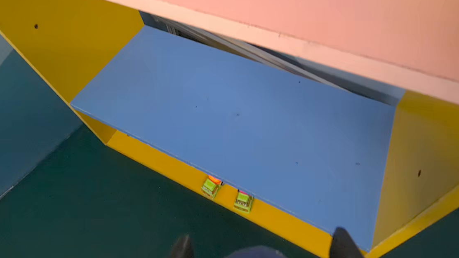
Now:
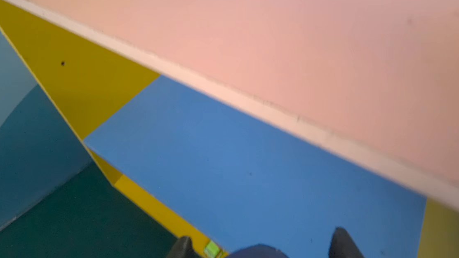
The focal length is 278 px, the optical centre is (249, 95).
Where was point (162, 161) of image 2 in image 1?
[151, 114]
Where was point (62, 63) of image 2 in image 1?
[36, 26]
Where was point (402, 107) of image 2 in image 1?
[366, 17]
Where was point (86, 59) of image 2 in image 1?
[59, 20]
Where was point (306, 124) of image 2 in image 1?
[287, 39]
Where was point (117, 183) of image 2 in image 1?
[110, 141]
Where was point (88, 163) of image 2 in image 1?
[78, 126]
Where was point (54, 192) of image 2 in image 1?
[46, 158]
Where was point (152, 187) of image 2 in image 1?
[146, 138]
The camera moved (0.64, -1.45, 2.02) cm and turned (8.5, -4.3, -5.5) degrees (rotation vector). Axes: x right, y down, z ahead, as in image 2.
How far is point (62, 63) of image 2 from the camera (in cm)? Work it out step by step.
Same point in image 1: (36, 26)
Lens distortion: small, but non-square pixels can throw off triangulation
Estimated depth: about 37.9 cm
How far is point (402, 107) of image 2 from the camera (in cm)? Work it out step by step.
Same point in image 1: (366, 17)
Lens distortion: small, but non-square pixels can throw off triangulation
Estimated depth: about 11.8 cm
